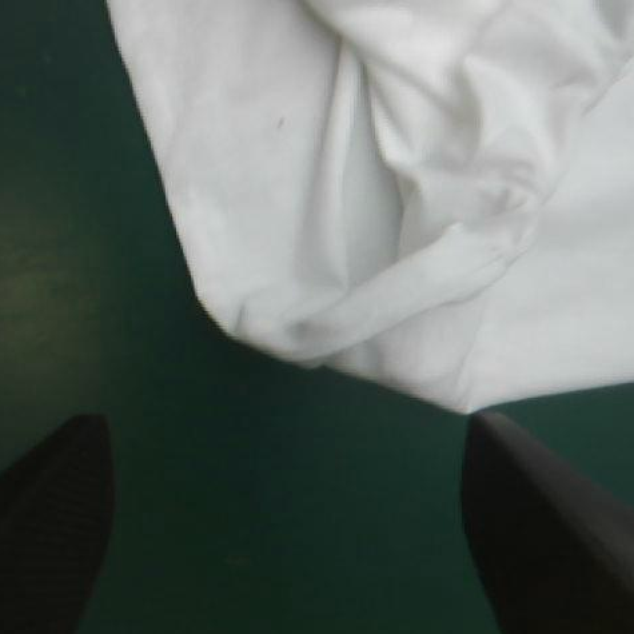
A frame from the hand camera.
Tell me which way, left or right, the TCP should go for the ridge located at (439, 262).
Right

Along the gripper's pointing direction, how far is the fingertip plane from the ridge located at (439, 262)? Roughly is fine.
10 cm

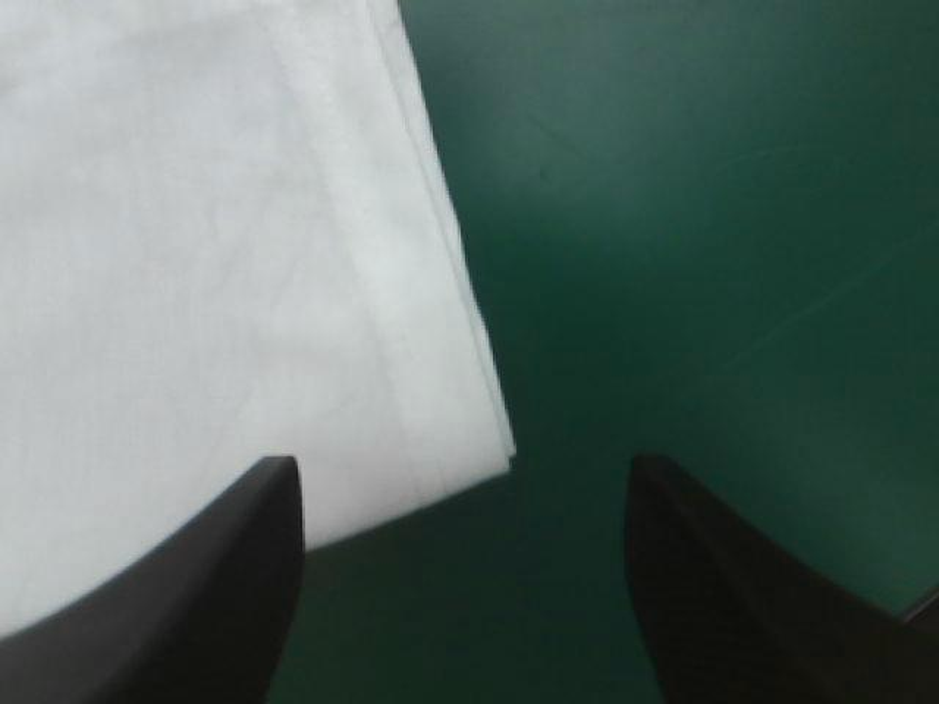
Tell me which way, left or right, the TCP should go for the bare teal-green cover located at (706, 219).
Right

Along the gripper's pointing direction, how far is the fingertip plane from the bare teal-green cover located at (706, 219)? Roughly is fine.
6 cm

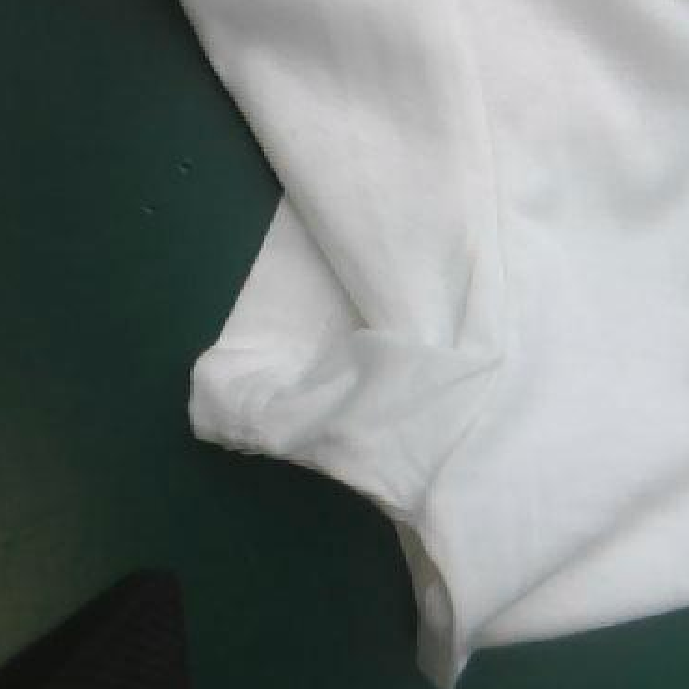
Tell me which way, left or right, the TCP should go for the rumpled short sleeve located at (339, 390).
Left

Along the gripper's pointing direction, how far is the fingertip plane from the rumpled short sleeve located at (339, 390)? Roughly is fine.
10 cm

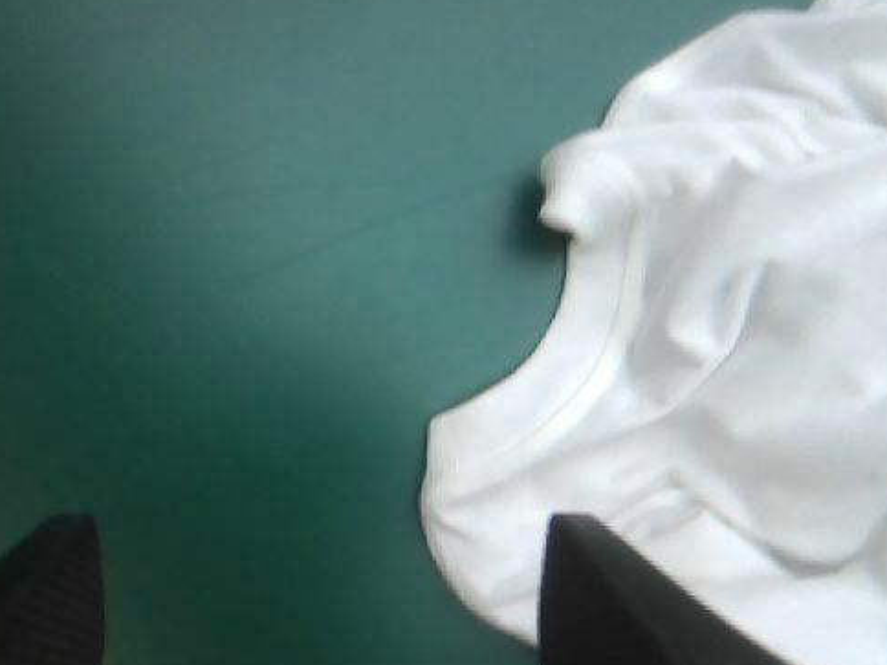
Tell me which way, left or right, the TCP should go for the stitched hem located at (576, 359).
Right

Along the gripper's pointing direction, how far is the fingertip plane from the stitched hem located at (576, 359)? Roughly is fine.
18 cm

